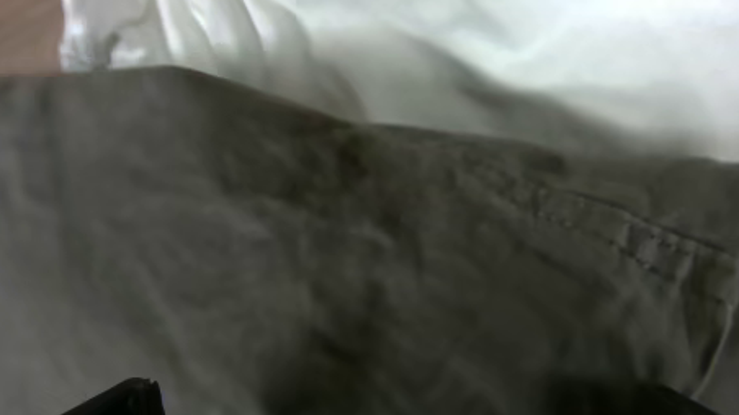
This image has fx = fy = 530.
Question: Is pixel [434, 40] nearer than 7.4cm to the camera or not? Return a boolean.
Answer: False

Question: What's the distance to pixel [538, 5] from the camera position?
Answer: 16.0cm

Question: Could you estimate how far pixel [468, 113] is from the camera?
Answer: 17.6cm

Question: In terms of distance to the camera, which is greater: pixel [180, 22] or pixel [625, 12]?
Answer: Pixel [180, 22]

Question: Distance of pixel [293, 90] from the lens?
Answer: 20.0cm

